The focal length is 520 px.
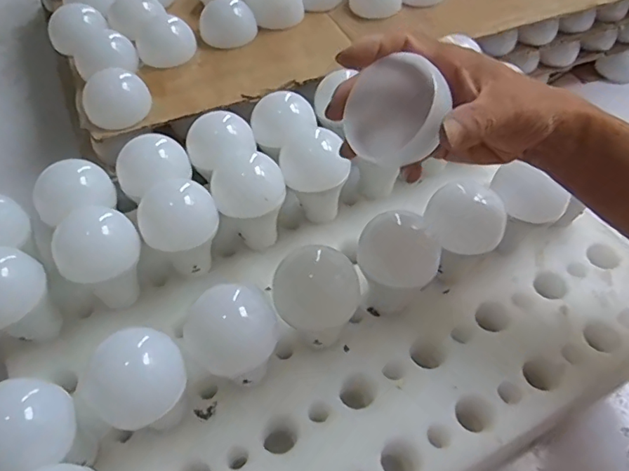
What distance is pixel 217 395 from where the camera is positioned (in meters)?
0.42

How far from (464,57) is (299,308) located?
0.663 ft

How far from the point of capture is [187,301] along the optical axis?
1.550 feet

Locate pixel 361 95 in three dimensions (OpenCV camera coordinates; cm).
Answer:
(3.0, -8.9, 32.9)

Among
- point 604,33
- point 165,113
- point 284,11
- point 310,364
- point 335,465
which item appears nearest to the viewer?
point 335,465

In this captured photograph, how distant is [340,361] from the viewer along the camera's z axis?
43.7 cm

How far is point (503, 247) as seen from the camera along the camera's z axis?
505mm

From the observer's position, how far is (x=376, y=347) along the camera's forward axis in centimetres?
44.2

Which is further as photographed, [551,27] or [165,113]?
[551,27]

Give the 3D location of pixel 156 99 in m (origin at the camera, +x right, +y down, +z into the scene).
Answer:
(-0.169, -0.146, 0.556)

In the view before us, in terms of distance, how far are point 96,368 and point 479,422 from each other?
28.5 cm

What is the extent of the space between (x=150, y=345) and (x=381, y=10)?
0.51 meters

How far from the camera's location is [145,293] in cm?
48.4

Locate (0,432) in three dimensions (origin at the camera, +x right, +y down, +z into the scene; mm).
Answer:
(-190, 119, 313)

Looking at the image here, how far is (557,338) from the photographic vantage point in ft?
1.47

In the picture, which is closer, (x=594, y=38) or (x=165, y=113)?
(x=165, y=113)

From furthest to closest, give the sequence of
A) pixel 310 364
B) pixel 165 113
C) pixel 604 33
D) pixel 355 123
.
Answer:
1. pixel 604 33
2. pixel 165 113
3. pixel 310 364
4. pixel 355 123

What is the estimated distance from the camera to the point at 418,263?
409 mm

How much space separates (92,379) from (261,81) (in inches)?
14.31

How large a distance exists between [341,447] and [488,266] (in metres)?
0.22

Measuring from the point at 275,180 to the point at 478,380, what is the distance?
0.797ft

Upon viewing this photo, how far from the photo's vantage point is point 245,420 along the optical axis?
0.41 metres
